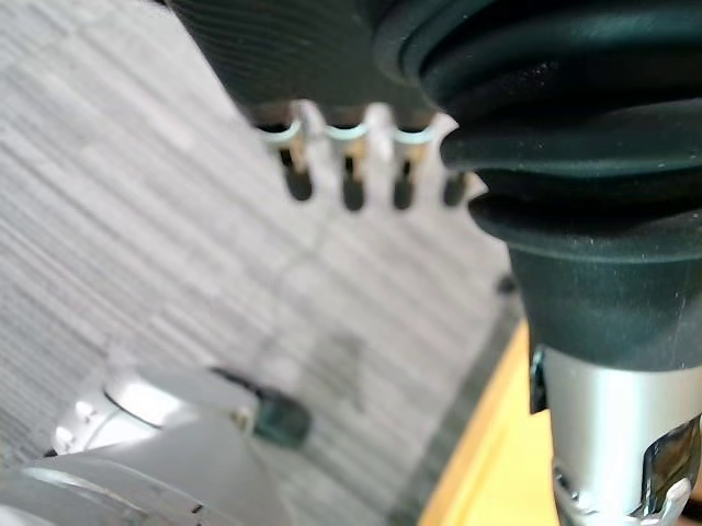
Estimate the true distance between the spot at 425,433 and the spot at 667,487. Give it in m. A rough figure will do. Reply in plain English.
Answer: The actual distance between the spot at 425,433 and the spot at 667,487 is close to 0.56 m.
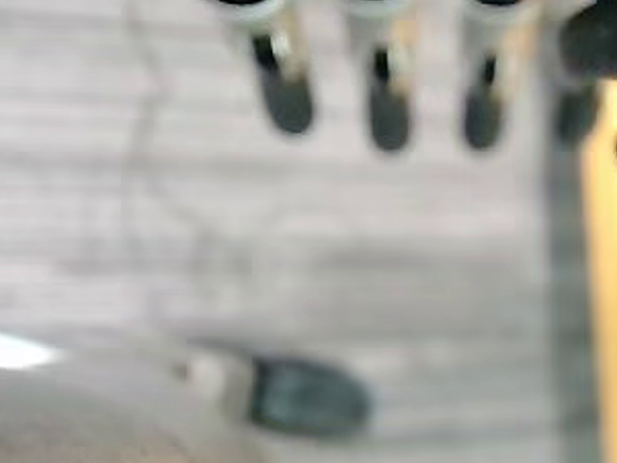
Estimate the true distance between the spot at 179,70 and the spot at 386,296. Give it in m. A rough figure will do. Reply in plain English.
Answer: The actual distance between the spot at 179,70 and the spot at 386,296 is close to 0.28 m.
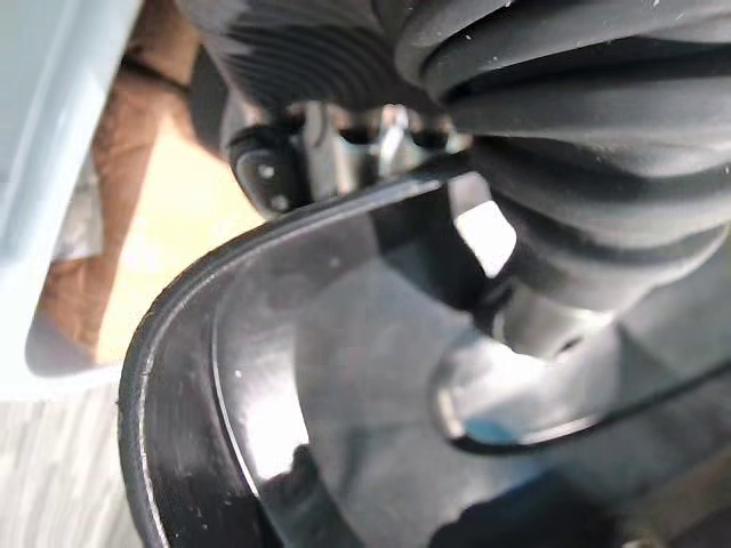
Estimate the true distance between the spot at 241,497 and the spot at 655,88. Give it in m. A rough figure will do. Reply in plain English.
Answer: The actual distance between the spot at 241,497 and the spot at 655,88 is close to 0.14 m.
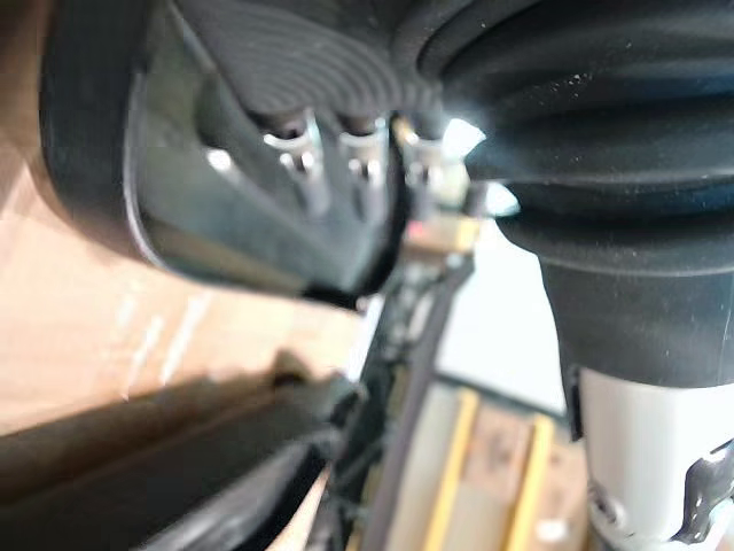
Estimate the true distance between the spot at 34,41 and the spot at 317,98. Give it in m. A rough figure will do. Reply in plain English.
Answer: The actual distance between the spot at 34,41 and the spot at 317,98 is close to 0.07 m.
